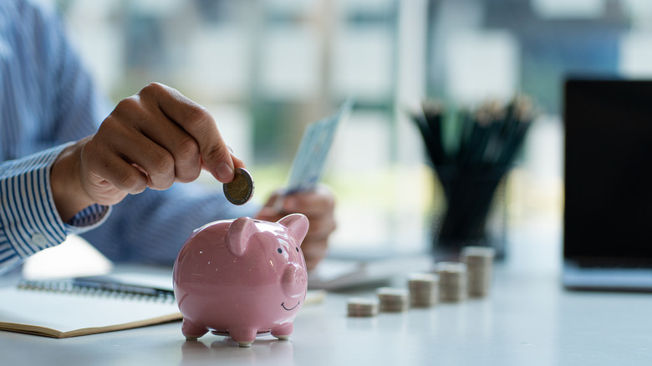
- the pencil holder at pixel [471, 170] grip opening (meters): 0.086
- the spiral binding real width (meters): 0.011
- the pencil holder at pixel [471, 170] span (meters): 0.173
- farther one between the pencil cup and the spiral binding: pencil cup
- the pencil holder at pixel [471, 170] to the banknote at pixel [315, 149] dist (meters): 0.311
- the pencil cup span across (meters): 0.083
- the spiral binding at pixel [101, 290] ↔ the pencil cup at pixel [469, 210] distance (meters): 0.484
